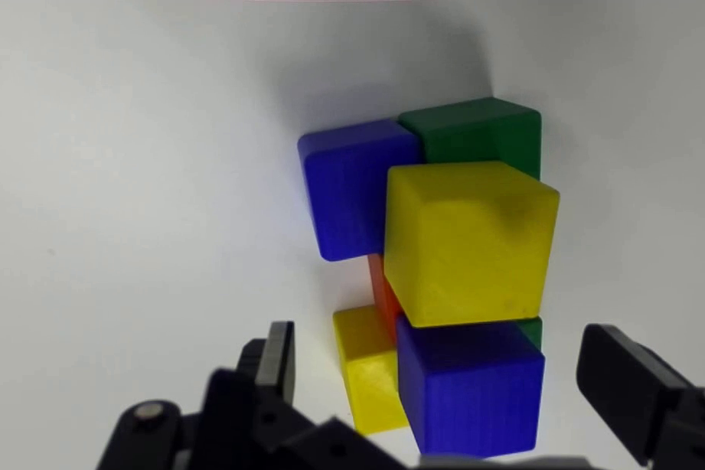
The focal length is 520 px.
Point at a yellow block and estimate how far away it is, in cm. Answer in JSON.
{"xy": [471, 209], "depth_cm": 17.5}
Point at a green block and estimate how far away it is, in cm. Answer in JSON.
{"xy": [484, 128], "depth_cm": 21.7}
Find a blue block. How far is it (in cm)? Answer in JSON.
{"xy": [349, 155], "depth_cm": 21.3}
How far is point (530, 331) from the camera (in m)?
0.26
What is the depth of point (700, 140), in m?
0.29
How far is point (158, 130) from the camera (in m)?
0.25
